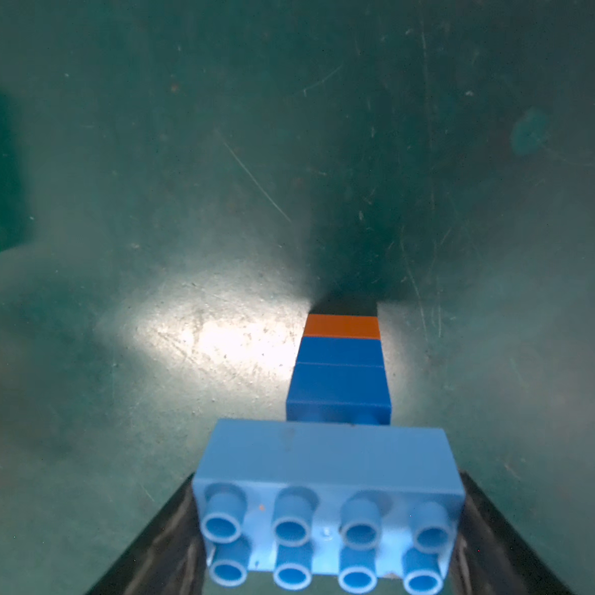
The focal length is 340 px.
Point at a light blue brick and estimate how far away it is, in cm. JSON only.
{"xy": [295, 469], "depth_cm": 7.9}
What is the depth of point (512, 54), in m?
0.119
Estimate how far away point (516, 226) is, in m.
0.138
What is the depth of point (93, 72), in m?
0.132
